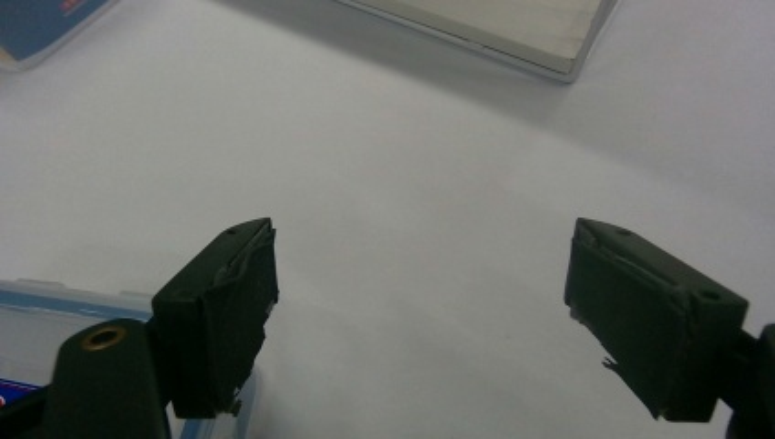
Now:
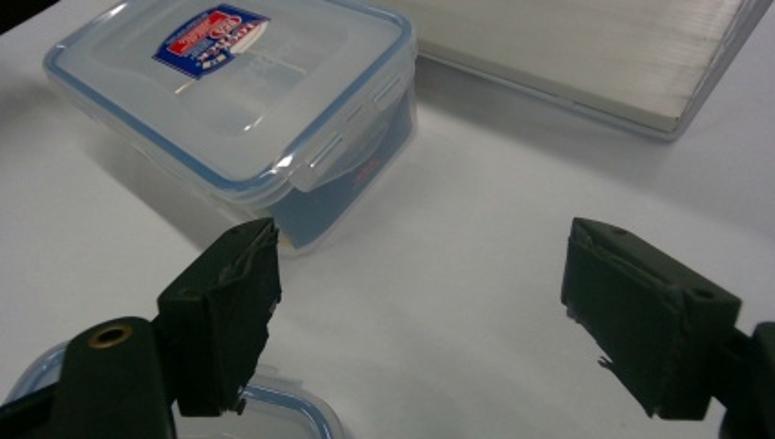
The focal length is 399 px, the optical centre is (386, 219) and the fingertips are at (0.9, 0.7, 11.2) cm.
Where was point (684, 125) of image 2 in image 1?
[579, 66]
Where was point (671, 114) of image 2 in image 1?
[567, 55]
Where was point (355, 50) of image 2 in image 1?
out of view
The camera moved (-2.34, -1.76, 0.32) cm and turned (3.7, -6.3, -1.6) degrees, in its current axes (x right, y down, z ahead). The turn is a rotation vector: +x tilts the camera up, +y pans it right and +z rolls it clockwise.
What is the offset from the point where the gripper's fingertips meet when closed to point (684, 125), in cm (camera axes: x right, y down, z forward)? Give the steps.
Same point in image 1: (579, 66)
Lens distortion: small
Corrected for the turn = (579, 66) rotated by (-3.7, 6.3, 1.6) degrees = (635, 93)
Disparity in x = 635 - 684 = -49 px
Pixels from centre = 635 - 386 = 249 px
Depth = (focal length × move right - pixels from centre × move ahead) / disparity = (399 × (-2.34) - 249 × 0.32) / (-49) = (-933.66 - 79.68) / (-49) = -1013.34 / (-49) = 20.7 cm
Right of the camera ≈ 15.7 cm
Down from the camera ≈ -4.9 cm
From the fingertips = (right, down, depth) - fingertips = (15.7, -4.9, 20.7) - (0.9, 0.7, 11.2) = (14.8, -5.6, 9.5) cm
Would the fingertips close on that exact spot? no
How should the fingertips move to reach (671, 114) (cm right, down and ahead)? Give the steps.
Same point in image 1: (567, 55)
Lens distortion: small
Corrected for the turn = (567, 55) rotated by (-3.7, 6.3, 1.6) degrees = (622, 82)
Disparity in x = 622 - 671 = -49 px
Pixels from centre = 622 - 386 = 236 px
Depth = (focal length × move right - pixels from centre × move ahead) / disparity = (399 × (-2.34) - 236 × 0.32) / (-49) = (-933.66 - 75.52) / (-49) = -1009.18 / (-49) = 20.6 cm
Right of the camera ≈ 14.9 cm
Down from the camera ≈ -5.5 cm
From the fingertips = (right, down, depth) - fingertips = (14.9, -5.5, 20.6) - (0.9, 0.7, 11.2) = (14.0, -6.2, 9.4) cm
Would the fingertips close on that exact spot? no
